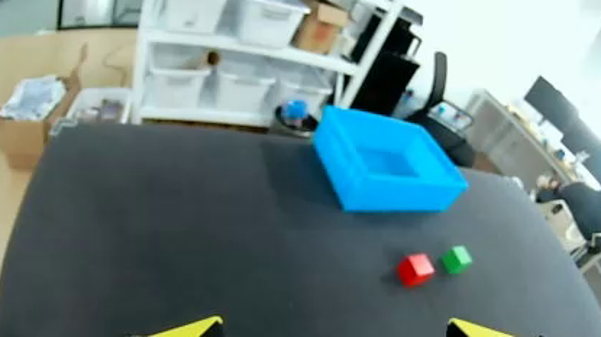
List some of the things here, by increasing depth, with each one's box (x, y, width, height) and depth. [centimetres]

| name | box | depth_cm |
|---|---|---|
| red cube | [398, 253, 36, 33] | 36.8 |
| green cube | [442, 246, 30, 29] | 42.1 |
| blue plastic bin | [314, 107, 154, 104] | 54.2 |
| clear plastic storage box | [143, 45, 68, 63] | 120.3 |
| clear plastic storage box | [216, 58, 59, 55] | 137.3 |
| clear plastic storage box | [272, 62, 61, 54] | 158.0 |
| black office chair | [407, 52, 69, 116] | 172.9 |
| black monitor | [526, 77, 52, 56] | 251.4 |

